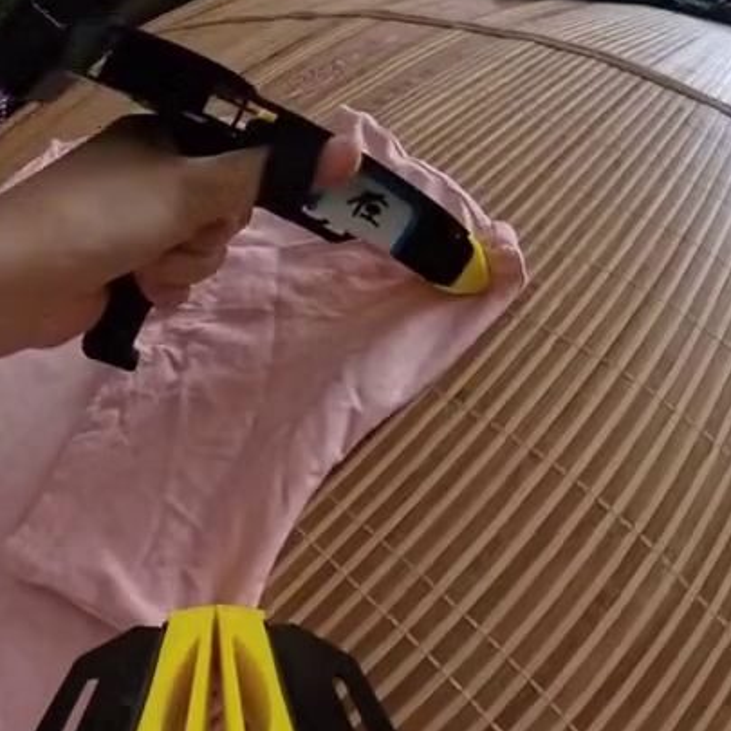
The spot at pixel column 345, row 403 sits 26.3cm from the camera.
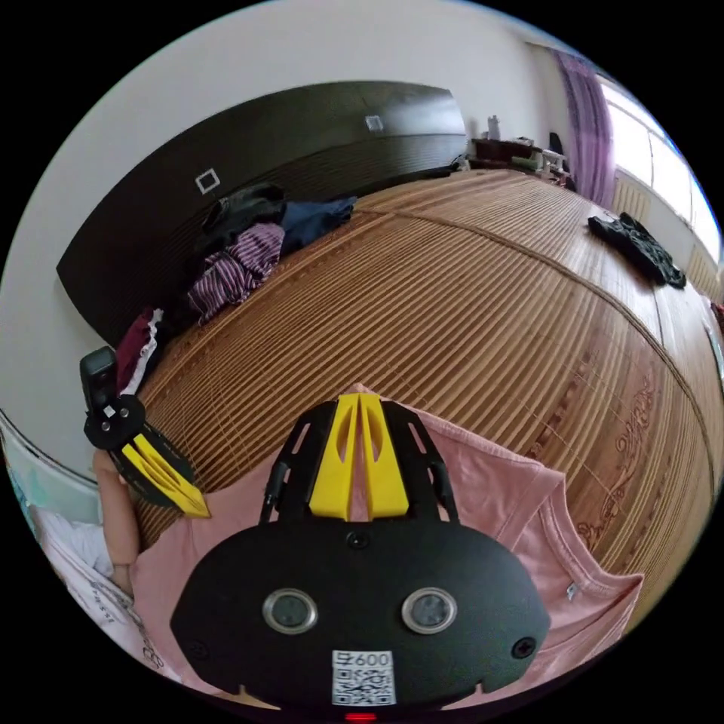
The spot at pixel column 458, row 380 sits 22.0cm from the camera.
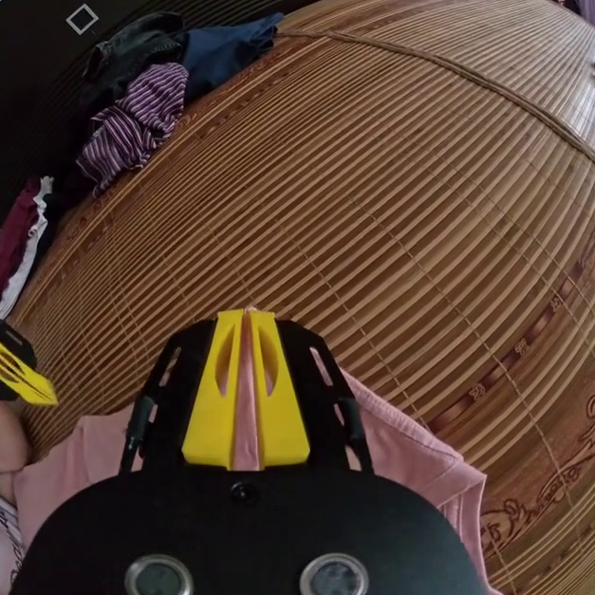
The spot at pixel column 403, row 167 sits 25.6cm from the camera.
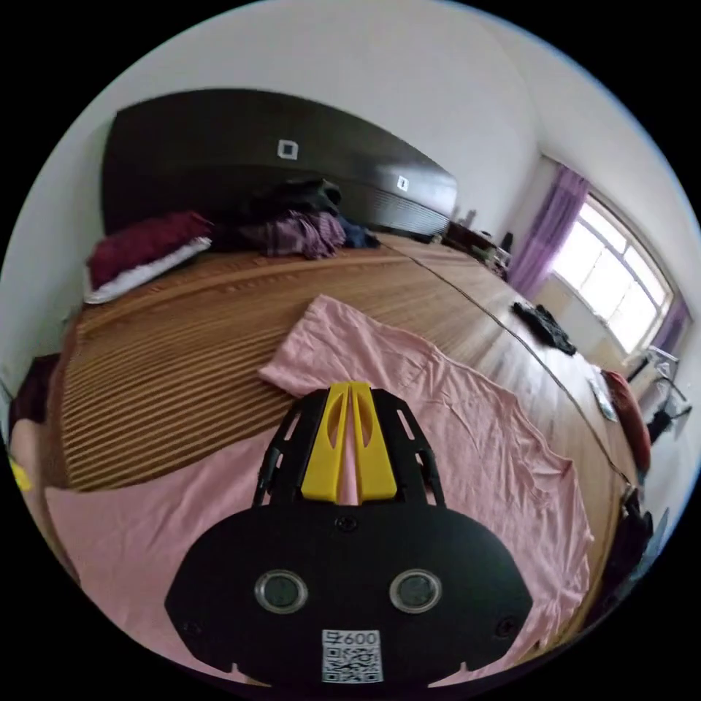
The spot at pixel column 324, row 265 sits 57.3cm from the camera.
